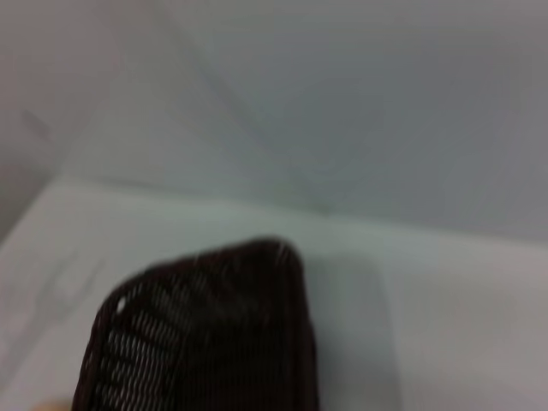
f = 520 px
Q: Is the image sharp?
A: No, it's quite blurry
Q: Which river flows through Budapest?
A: The Danube
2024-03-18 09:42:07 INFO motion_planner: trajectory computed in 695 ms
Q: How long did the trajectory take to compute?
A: 695 ms
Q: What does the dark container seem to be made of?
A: Woven wicker or slatted plastic
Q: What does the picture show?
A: A blurry view of a dark brown, slatted or woven basket on a white surface, with a plain pale grey background behind it.
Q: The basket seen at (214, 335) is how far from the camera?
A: Somewhere near 0.558 metres.
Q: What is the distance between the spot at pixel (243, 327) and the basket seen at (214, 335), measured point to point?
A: Roughly 0.035 metres.
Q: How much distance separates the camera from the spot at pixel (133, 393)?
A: I'd estimate 0.498 metres.
